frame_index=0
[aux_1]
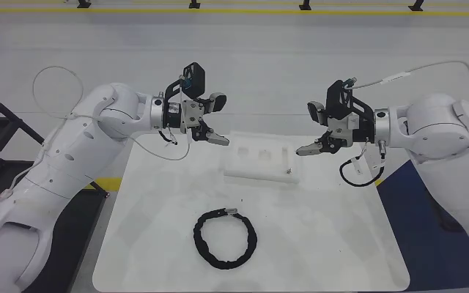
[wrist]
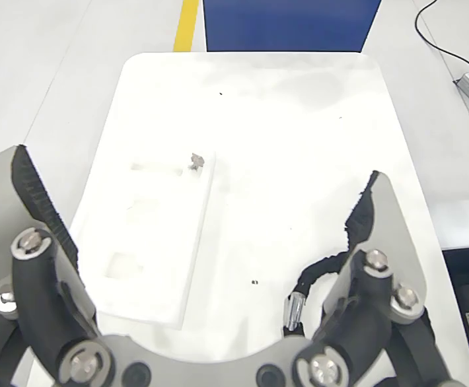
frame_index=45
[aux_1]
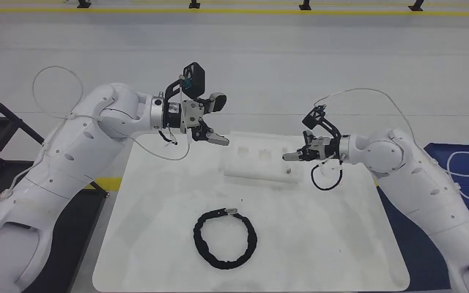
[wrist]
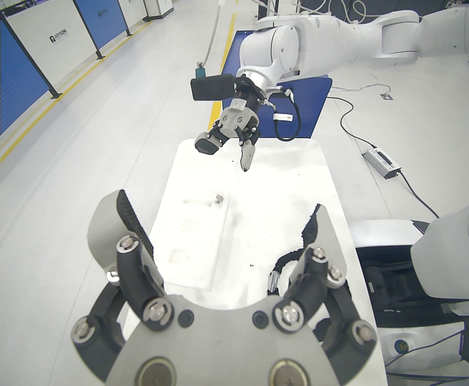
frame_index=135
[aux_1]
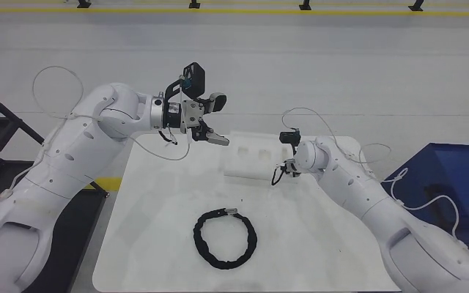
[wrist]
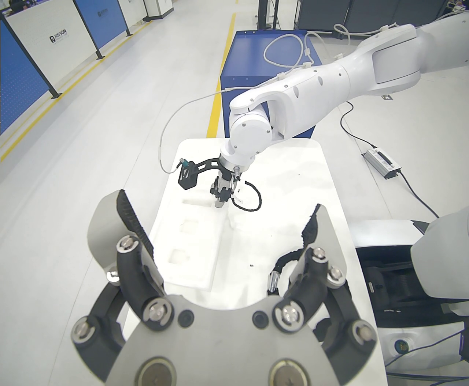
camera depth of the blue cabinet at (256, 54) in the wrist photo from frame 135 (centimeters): 79
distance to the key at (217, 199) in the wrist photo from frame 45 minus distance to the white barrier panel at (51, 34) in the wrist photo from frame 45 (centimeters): -168
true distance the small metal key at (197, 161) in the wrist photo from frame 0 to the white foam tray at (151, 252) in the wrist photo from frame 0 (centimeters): 17
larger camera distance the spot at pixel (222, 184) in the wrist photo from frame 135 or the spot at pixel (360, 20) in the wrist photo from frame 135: spot at pixel (360, 20) in the wrist photo from frame 135
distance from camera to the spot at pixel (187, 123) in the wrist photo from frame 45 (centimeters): 184
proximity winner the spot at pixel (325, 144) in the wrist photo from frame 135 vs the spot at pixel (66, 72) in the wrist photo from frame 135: spot at pixel (325, 144) in the wrist photo from frame 135
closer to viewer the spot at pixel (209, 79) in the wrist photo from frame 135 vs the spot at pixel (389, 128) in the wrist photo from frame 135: spot at pixel (389, 128) in the wrist photo from frame 135
